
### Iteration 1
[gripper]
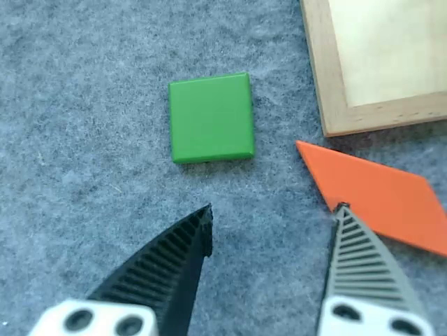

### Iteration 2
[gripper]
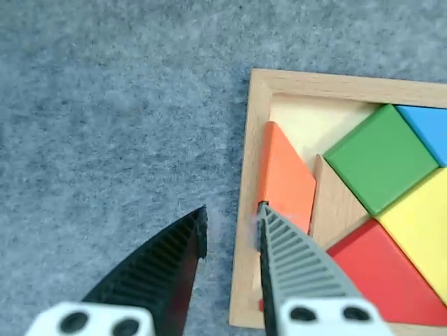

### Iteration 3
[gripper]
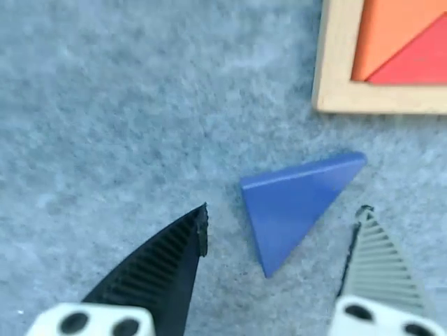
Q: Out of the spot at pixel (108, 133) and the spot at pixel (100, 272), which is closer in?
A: The spot at pixel (108, 133).
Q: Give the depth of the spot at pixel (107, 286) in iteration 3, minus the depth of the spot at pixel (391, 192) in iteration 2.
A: -53 mm.
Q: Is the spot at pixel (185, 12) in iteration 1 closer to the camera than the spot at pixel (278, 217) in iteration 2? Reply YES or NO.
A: NO.
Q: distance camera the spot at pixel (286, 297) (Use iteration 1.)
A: 127 mm.
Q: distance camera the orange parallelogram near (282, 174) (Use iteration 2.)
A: 131 mm.
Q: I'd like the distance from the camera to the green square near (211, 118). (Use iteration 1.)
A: 129 mm.
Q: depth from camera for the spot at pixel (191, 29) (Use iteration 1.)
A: 143 mm.
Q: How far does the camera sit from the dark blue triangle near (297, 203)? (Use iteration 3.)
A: 131 mm.
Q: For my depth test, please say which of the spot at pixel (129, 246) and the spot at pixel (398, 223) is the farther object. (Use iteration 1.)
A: The spot at pixel (129, 246).
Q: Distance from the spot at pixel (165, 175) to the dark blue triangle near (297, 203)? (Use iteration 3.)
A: 56 mm.
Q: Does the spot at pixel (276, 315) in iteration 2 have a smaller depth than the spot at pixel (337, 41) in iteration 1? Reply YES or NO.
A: YES.
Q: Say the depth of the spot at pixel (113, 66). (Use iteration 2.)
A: 141 mm.
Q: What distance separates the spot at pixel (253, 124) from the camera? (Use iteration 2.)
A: 136 mm.
